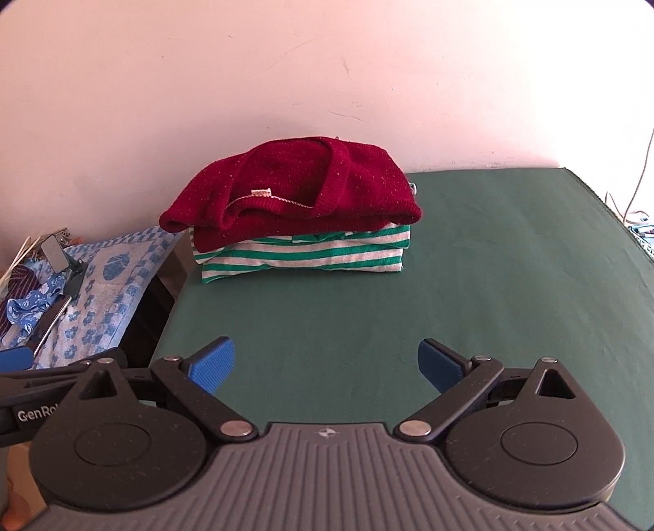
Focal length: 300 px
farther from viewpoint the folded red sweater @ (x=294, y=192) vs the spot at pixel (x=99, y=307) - the spot at pixel (x=99, y=307)
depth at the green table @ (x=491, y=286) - 13.3 inches
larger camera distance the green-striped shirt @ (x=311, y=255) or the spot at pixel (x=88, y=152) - the spot at pixel (x=88, y=152)
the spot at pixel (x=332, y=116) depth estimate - 18.7 inches
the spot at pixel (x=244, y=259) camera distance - 15.0 inches
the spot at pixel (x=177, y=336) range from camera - 13.6 inches
